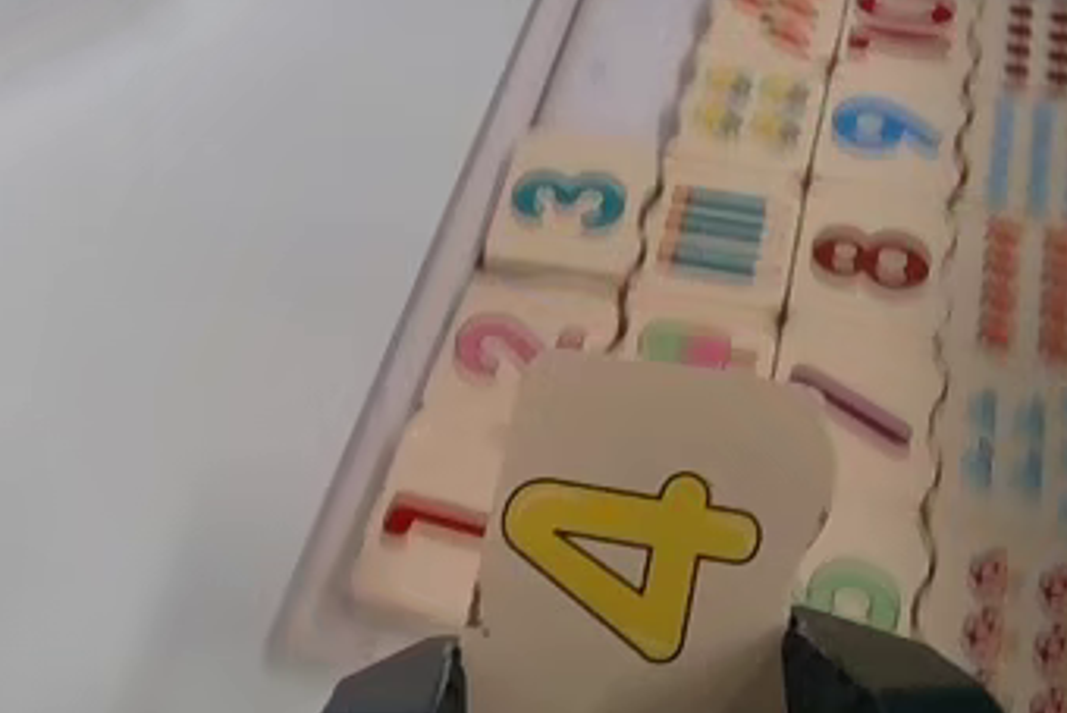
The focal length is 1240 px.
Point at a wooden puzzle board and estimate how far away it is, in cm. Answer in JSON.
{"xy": [852, 177], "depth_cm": 24.5}
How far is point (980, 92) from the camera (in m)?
0.262
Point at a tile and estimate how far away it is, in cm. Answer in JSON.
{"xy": [572, 199], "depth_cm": 24.3}
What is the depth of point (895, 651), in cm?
8.9
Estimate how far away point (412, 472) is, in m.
0.205
